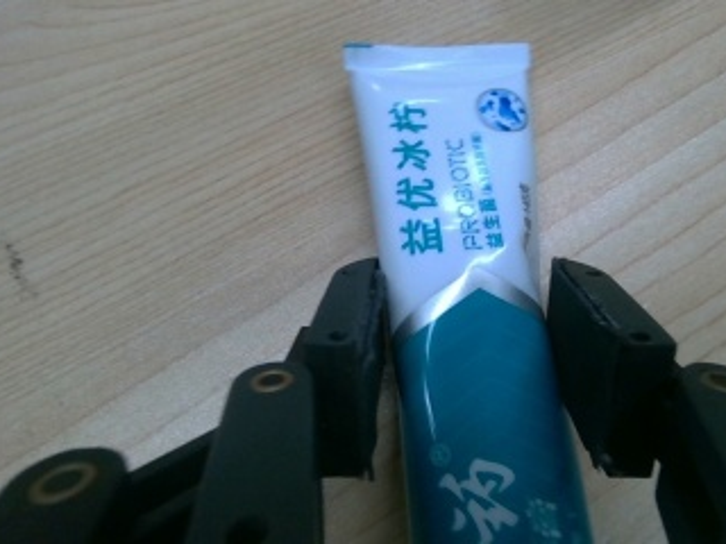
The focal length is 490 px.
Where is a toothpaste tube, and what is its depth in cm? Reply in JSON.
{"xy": [493, 483], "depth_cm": 7.2}
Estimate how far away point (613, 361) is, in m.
0.069
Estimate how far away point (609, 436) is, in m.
0.073
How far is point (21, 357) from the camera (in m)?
0.111
